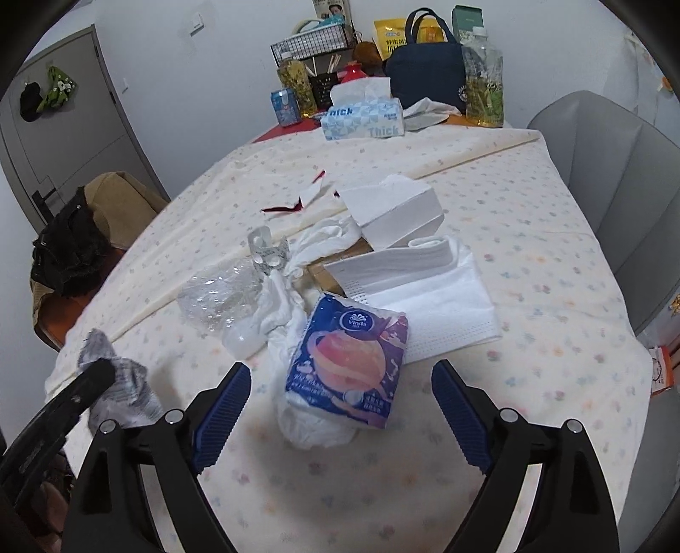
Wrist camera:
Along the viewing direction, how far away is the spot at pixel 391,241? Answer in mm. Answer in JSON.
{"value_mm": 145}
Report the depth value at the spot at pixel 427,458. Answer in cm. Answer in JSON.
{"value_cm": 11.3}
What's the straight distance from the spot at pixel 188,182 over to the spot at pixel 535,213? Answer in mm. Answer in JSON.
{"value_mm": 1708}
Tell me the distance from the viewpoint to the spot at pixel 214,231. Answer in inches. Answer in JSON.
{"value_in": 11.8}
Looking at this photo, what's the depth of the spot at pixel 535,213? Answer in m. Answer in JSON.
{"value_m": 0.211}
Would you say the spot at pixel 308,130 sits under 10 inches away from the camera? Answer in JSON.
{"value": false}
